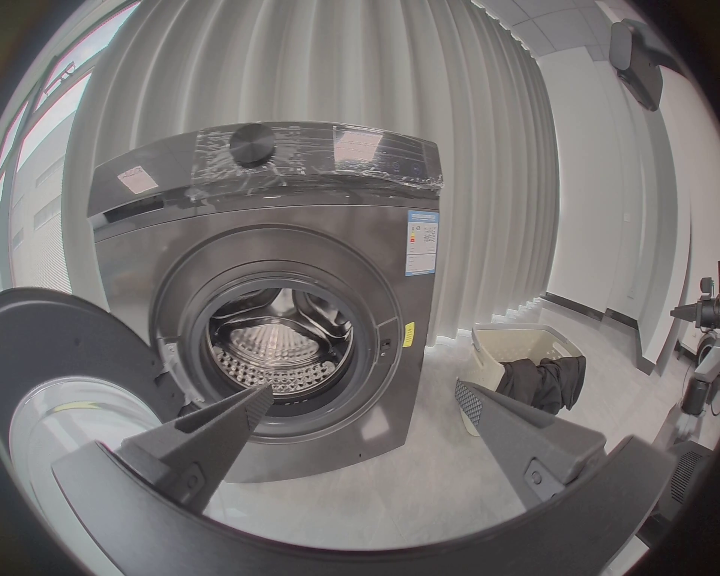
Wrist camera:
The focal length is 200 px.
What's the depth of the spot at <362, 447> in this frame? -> 17.7 inches
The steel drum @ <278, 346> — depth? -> 22.9 inches
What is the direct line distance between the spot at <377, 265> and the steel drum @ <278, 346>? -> 18.0 inches
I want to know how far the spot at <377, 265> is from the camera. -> 12.0 inches
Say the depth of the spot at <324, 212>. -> 9.9 inches
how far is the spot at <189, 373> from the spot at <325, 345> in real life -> 17.4 inches
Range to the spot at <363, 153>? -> 9.4 inches
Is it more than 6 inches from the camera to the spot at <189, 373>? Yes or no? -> yes
